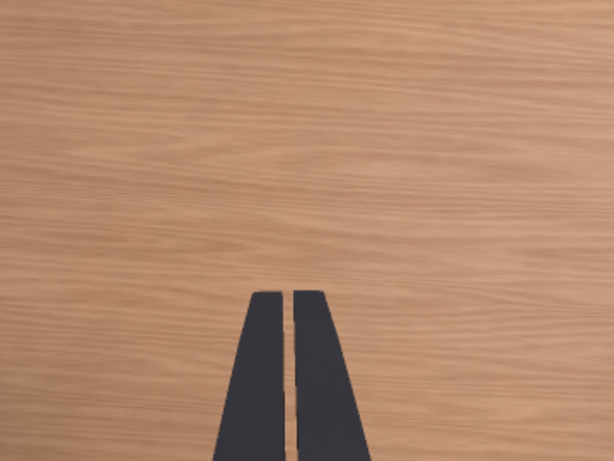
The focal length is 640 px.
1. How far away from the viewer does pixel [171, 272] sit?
Somewhere near 23.9 cm.
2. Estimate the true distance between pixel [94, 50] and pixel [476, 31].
Looks like 14.9 cm.
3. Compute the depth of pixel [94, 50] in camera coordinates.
It's about 24.6 cm away.
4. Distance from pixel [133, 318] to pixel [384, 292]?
About 9.4 cm, straight-line.
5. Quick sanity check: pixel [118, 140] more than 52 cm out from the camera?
no
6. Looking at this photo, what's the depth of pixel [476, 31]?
25.3 cm or so.
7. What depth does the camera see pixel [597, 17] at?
The camera is 25.6 cm from pixel [597, 17].
